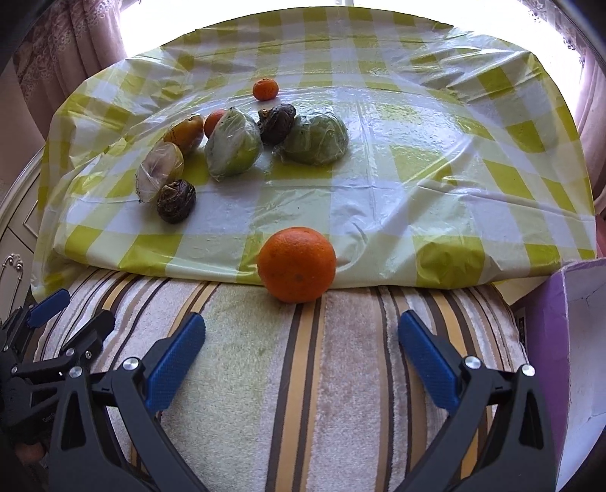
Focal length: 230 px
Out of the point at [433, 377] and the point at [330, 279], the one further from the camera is the point at [330, 279].
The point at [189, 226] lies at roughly seventeen centimetres from the camera.
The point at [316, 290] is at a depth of twelve centimetres.
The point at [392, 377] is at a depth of nine centimetres.
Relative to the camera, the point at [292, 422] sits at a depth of eight centimetres.
